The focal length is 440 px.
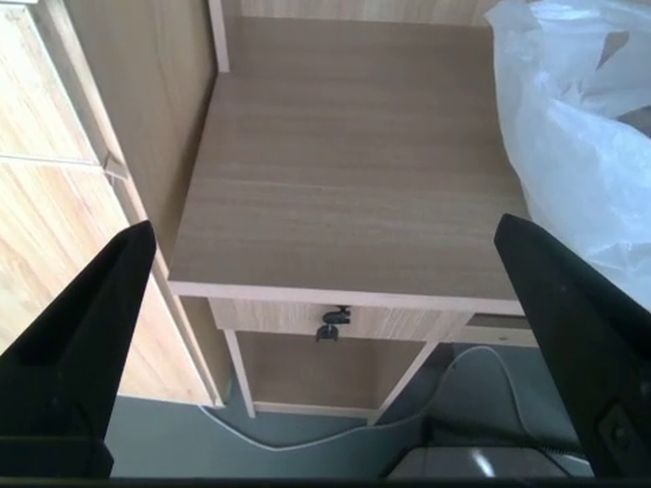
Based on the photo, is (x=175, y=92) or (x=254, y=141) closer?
(x=175, y=92)

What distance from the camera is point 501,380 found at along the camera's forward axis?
3.757 ft

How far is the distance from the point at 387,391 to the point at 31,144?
72.3 cm

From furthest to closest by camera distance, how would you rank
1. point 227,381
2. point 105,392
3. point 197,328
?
point 227,381 → point 197,328 → point 105,392

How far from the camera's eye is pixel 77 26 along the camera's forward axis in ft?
0.908

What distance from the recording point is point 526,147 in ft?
1.300

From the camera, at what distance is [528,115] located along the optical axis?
0.379m

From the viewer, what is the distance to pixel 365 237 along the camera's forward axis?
1.547 feet

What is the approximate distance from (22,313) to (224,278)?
40.4 cm

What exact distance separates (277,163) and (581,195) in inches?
11.84

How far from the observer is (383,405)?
2.985 ft

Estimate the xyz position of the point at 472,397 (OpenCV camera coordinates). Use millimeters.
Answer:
(352, 373, 1110)

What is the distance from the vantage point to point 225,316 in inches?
20.54

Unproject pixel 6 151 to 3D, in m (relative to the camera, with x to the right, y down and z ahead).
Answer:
(-0.258, -0.076, 0.340)

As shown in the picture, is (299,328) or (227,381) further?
(227,381)

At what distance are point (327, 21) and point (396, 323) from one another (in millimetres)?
478

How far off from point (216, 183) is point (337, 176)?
13.7 cm

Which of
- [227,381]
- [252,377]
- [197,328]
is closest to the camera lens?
[197,328]

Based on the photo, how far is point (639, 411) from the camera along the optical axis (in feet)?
0.271

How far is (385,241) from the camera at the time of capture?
1.544ft

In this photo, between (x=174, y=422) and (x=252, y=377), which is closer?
(x=252, y=377)

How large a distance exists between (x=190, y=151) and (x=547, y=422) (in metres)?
1.032

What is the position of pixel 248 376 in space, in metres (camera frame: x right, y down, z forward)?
(-0.142, 0.248, 0.820)
